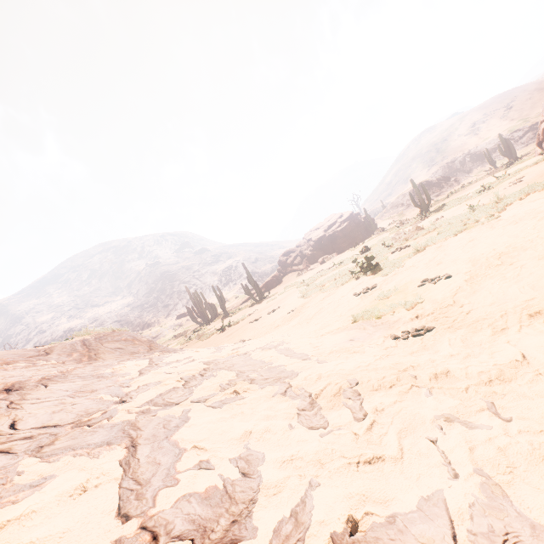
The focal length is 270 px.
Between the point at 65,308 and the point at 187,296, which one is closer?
the point at 187,296

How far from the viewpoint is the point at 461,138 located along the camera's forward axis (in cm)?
6400

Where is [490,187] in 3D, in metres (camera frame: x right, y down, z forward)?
(12.69, -4.90, 15.77)

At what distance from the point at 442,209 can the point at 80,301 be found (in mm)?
91388

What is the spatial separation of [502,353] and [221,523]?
7.73 ft

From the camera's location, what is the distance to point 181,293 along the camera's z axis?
221 feet

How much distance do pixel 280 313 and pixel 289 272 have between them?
24.6 metres

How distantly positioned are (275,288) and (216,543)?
29300 millimetres

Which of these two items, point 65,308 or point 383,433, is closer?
point 383,433

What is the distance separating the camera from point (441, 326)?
319 cm

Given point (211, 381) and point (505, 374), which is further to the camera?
point (211, 381)

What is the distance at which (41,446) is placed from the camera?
1.47m

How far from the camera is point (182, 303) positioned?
64.3 meters

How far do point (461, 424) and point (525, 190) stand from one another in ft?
35.6

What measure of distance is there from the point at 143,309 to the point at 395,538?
74.2 meters

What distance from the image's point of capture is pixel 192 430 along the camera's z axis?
1.60 m

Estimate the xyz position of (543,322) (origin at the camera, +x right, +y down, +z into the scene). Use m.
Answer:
(2.42, 0.45, 2.43)

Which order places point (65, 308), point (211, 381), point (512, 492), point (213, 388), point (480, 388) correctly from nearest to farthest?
1. point (512, 492)
2. point (480, 388)
3. point (213, 388)
4. point (211, 381)
5. point (65, 308)

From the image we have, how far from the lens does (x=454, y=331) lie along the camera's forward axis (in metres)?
2.99

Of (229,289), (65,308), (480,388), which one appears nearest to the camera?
(480,388)

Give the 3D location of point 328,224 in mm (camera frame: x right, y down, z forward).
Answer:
(7267, -6065, 34969)

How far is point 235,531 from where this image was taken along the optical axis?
92cm

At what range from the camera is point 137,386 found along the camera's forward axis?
8.36 ft
